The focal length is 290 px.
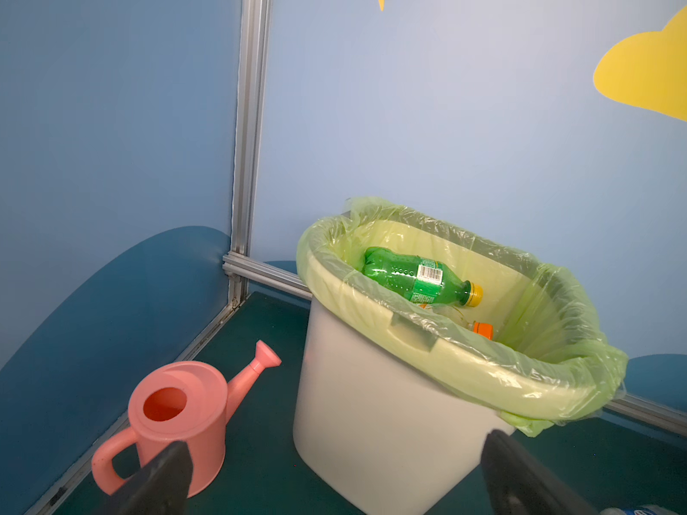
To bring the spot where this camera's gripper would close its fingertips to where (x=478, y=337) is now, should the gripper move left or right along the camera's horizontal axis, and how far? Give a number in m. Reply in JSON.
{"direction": "right", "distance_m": 0.092}

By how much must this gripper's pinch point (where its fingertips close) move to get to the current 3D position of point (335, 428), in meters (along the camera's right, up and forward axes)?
(-0.004, -0.113, 0.206)

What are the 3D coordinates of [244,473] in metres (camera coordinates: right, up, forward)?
(-0.125, -0.256, 0.340)

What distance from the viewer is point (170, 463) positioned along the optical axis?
0.245 feet

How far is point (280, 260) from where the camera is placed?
2.009ft

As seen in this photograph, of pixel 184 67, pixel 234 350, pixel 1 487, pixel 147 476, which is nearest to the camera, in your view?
pixel 147 476

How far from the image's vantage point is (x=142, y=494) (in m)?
0.06

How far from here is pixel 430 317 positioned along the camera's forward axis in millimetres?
190

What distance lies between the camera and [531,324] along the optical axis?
324 millimetres

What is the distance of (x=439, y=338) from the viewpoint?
0.18m

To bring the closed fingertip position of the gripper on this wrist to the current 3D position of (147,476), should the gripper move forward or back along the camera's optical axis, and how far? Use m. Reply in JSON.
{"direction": "back", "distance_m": 0.020}

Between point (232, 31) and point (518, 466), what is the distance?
1.806 feet

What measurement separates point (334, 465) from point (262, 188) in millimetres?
451

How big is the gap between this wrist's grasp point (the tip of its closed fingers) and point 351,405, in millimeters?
198

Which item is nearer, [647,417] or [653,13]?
[653,13]

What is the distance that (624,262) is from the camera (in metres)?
0.49

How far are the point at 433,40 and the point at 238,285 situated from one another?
52.5cm

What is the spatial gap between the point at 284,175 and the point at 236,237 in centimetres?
15.9

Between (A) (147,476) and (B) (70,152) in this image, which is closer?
(A) (147,476)

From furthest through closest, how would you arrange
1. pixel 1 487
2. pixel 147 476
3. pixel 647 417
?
pixel 647 417
pixel 1 487
pixel 147 476

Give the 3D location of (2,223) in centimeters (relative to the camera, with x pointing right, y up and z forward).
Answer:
(-27.4, 2.6, 22.4)

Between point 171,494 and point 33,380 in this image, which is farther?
point 33,380

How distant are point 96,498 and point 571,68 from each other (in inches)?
29.44

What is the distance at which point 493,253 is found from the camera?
1.232ft

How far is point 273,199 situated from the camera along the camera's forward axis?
0.57 metres

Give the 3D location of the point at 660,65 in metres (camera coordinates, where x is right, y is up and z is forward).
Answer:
(0.389, 0.219, 0.397)

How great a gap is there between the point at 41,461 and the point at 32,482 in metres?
0.02
